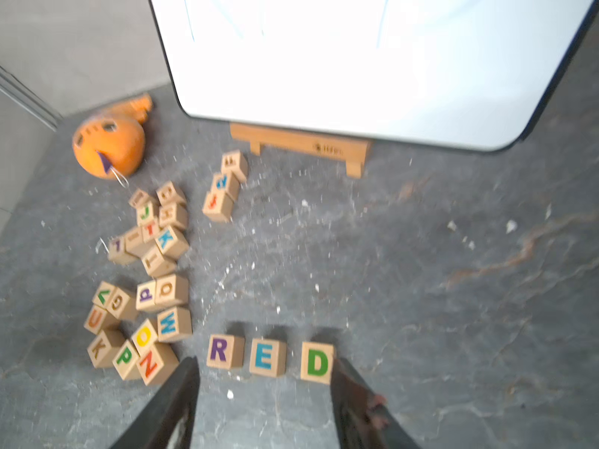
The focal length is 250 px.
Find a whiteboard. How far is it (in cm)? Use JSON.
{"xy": [439, 72], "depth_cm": 21.9}
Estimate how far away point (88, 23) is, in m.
0.524
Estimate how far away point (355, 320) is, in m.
0.261
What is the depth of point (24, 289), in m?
0.468
